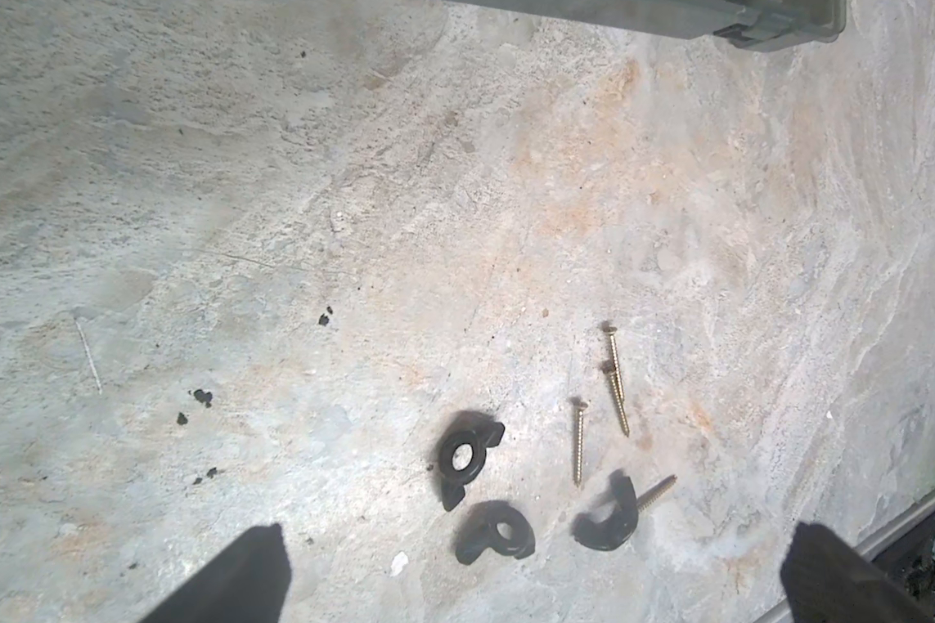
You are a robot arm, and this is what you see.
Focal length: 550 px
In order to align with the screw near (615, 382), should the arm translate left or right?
right
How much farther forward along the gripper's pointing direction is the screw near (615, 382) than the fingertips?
162 mm
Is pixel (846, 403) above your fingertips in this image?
yes
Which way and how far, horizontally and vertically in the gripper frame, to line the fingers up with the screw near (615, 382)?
right by 44 mm, down by 102 mm
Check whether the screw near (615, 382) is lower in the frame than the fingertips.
no
